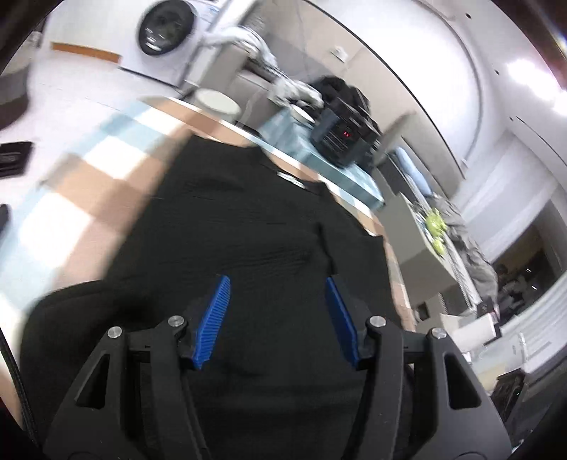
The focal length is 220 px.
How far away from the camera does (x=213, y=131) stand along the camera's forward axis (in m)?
0.359

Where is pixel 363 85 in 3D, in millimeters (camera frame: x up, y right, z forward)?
(1456, 899, 1813)

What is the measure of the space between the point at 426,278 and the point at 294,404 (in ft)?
2.595

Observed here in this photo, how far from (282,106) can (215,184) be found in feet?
3.738

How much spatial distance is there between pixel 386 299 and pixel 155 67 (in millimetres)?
1857

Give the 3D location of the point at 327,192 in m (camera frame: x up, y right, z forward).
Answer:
(0.064, 0.101, 0.433)

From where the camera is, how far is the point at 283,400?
15.0 centimetres

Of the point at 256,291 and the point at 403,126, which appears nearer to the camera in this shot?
the point at 256,291

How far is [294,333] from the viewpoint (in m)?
0.204

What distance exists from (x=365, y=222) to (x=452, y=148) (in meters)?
3.077

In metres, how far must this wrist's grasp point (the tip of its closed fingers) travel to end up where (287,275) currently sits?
0.116

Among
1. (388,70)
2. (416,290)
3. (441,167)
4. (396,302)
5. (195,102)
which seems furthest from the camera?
(441,167)

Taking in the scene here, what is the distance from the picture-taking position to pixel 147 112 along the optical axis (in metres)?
0.285

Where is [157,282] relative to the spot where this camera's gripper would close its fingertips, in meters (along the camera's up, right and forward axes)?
(-0.012, -0.096, 0.022)

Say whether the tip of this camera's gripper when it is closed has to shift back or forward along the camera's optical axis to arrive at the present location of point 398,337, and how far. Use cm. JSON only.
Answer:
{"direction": "back", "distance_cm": 7.0}

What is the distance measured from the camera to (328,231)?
0.350 m

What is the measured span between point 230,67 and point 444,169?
3.174 m

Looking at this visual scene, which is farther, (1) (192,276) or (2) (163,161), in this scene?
(2) (163,161)

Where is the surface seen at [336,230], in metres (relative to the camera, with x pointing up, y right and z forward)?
(-0.010, 0.103, 0.371)

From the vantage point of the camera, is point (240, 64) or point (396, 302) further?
point (240, 64)

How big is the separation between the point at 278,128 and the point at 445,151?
2.668 meters

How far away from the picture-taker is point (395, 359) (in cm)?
5.2

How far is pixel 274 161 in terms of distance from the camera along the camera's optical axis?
417 mm

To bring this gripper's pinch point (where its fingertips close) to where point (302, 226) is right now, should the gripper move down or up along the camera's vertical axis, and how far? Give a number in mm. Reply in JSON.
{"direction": "up", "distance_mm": 31}

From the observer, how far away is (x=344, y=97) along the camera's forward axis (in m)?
1.602

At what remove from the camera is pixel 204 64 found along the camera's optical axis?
1.074 m

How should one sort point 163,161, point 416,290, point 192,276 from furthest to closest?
point 416,290 > point 163,161 > point 192,276
